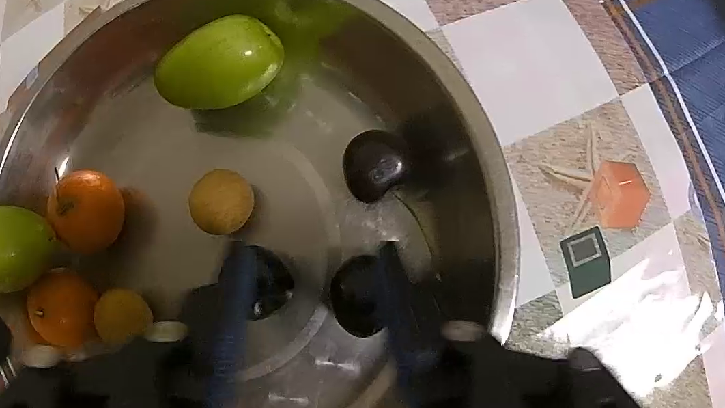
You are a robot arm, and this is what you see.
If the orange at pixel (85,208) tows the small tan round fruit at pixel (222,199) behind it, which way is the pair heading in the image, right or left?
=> left
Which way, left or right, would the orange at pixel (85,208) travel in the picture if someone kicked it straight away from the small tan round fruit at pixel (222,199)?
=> left
